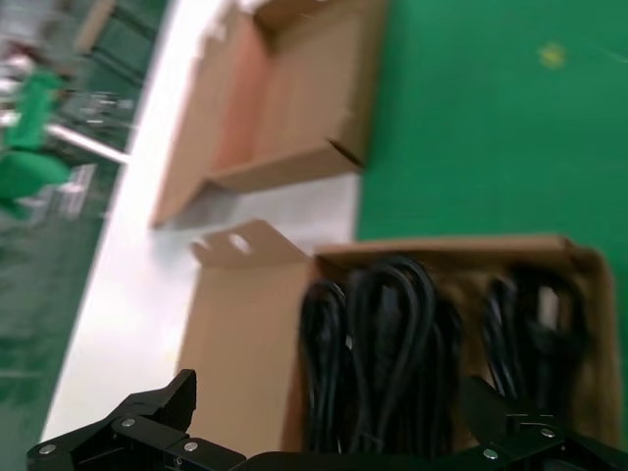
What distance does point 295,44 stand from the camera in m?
0.453

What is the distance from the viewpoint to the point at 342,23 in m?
0.412

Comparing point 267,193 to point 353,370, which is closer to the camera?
point 353,370

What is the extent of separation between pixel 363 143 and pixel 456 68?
0.097m

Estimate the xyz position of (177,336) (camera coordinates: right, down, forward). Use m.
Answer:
(-0.152, 0.116, 0.433)

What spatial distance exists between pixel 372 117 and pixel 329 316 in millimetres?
190

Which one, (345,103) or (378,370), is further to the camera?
(345,103)

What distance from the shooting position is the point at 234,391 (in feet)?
1.068

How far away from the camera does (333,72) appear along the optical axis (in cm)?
39.8

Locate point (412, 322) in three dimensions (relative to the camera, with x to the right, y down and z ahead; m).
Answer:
(0.059, 0.052, 0.224)

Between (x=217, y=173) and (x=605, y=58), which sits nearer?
(x=605, y=58)

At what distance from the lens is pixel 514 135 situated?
271 millimetres

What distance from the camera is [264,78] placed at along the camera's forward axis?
0.468m

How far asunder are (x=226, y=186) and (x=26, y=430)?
304.5 centimetres

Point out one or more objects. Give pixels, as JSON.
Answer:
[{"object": "cords", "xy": [383, 354]}]

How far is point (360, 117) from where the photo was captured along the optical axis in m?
0.343

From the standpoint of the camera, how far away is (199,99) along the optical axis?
1.603 feet

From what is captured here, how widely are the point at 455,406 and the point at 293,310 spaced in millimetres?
130
